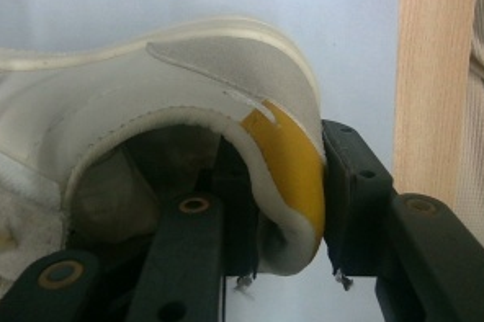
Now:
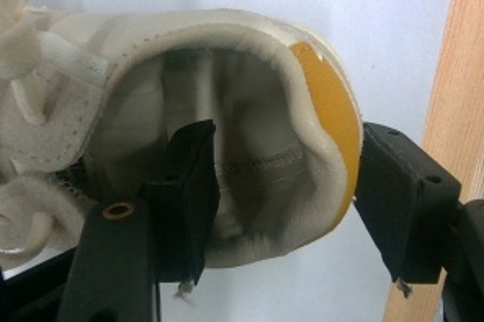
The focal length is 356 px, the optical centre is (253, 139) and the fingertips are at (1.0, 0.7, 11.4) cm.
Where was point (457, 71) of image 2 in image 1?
[424, 41]
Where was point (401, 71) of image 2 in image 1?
[362, 46]
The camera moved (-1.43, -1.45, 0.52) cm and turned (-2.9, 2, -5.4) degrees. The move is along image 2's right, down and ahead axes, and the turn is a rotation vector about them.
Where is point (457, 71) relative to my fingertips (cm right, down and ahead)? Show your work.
Match in image 1: (424, 41)
Lens distortion: small
With the camera's turn undone = (424, 41) rotated by (2.9, -2, 5.4) degrees = (420, 39)
Disparity in x = 420 - 457 = -37 px
Pixels from centre = 420 - 253 = 167 px
Depth = (focal length * move right - pixels from centre * move ahead) / disparity = (356 * (-1.43) - 167 * 0.52) / (-37) = (-509.08 - 86.84) / (-37) = -595.92 / (-37) = 16.1 cm
Right of the camera = (x - centre x) * depth / focal length = (457 - 253) * 16.1 / 356 = 9.2 cm
Down from the camera = (y - centre y) * depth / focal length = (71 - 139) * 16.1 / 356 = -3.1 cm
From the fingertips = (right, down, depth) - fingertips = (9.2, -3.1, 16.1) - (1.0, 0.7, 11.4) = (8.2, -3.8, 4.7) cm
Between the fingers? no
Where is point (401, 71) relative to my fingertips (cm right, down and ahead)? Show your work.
Match in image 1: (362, 46)
Lens distortion: small
With the camera's turn undone = (362, 46) rotated by (2.9, -2, 5.4) degrees = (359, 38)
Disparity in x = 359 - 401 = -42 px
Pixels from centre = 359 - 253 = 106 px
Depth = (focal length * move right - pixels from centre * move ahead) / disparity = (356 * (-1.43) - 106 * 0.52) / (-42) = (-509.08 - 55.12) / (-42) = -564.2 / (-42) = 13.4 cm
Right of the camera = (x - centre x) * depth / focal length = (401 - 253) * 13.4 / 356 = 5.6 cm
Down from the camera = (y - centre y) * depth / focal length = (71 - 139) * 13.4 / 356 = -2.6 cm
From the fingertips = (right, down, depth) - fingertips = (5.6, -2.6, 13.4) - (1.0, 0.7, 11.4) = (4.6, -3.3, 2.0) cm
Between the fingers? no
